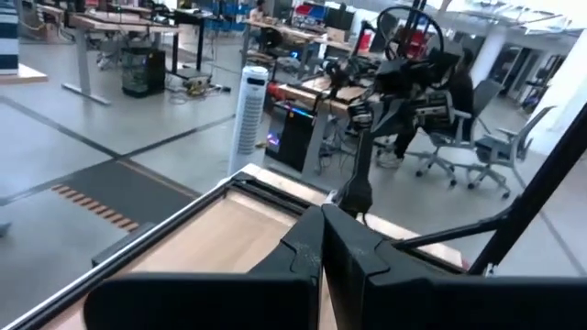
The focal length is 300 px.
What's the camera's distance to the point at column 459, row 267?
2.8 ft
Tell me which of the point at column 218, row 233 and the point at column 382, row 147 is more distant from the lens.
the point at column 382, row 147
From the camera, how far is the point at column 159, row 45?
12.4 ft
What's the camera depth reading for the point at column 60, row 268?
4.6 ft
How far does the point at column 512, row 31 lie from the point of view of this shot?
12.9 ft
